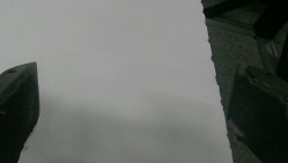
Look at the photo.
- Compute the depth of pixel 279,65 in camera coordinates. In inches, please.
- 51.1 inches
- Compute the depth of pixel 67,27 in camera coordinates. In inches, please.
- 6.5 inches
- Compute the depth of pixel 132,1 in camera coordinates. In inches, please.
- 7.9 inches
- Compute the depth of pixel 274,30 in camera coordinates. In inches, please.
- 57.0 inches
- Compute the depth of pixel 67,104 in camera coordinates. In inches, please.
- 5.1 inches
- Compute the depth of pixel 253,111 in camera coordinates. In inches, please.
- 3.4 inches
